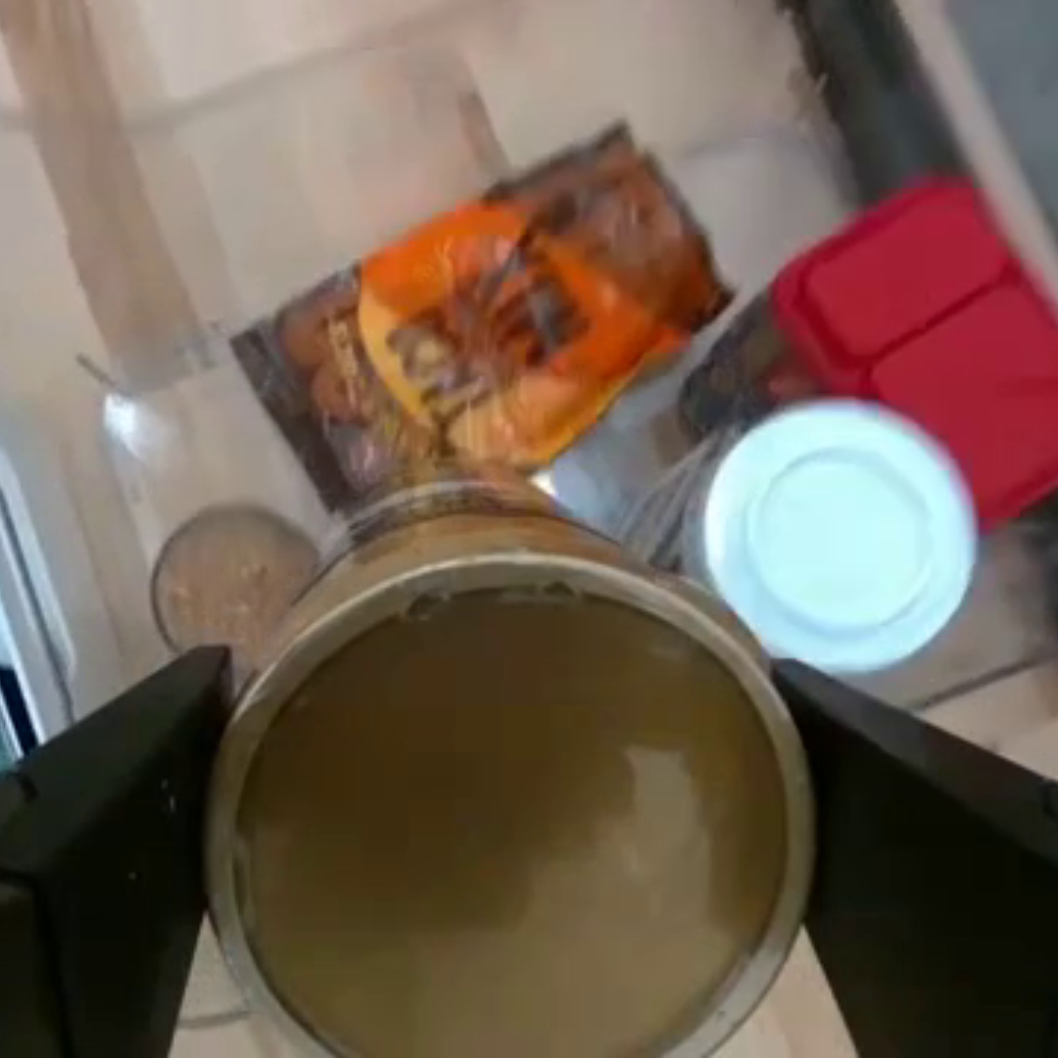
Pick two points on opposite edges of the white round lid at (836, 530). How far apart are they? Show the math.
True size ~ 4.4 cm
Opposite edges: (742, 439), (941, 631)
Size in pixels = sqrt((941 - 742)**2 + (631 - 439)**2) = 277 px
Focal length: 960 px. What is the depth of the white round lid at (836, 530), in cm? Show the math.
Distance from the camera = focal length * true size / size in pixels = 960 * 4.4 / 277 = 15.2 cm
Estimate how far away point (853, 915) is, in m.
0.083
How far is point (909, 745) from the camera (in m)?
0.079
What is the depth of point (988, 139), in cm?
27.2
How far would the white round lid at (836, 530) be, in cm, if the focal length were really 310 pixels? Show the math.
Distance from the camera = focal length * true size / size in pixels = 310 * 4.4 / 277 = 4.9 cm
